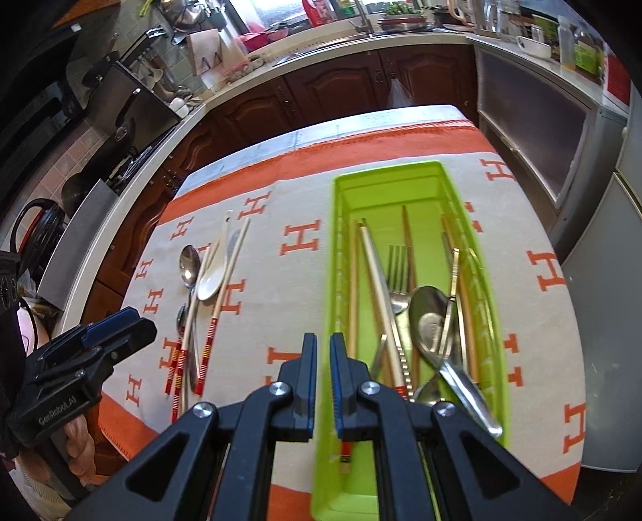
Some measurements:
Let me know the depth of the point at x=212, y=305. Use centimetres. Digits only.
27.6
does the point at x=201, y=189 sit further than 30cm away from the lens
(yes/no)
Yes.
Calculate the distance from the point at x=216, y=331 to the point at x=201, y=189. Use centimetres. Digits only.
35.0
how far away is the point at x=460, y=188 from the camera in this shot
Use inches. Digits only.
9.4
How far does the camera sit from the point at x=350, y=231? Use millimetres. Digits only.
252
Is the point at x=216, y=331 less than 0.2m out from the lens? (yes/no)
No.
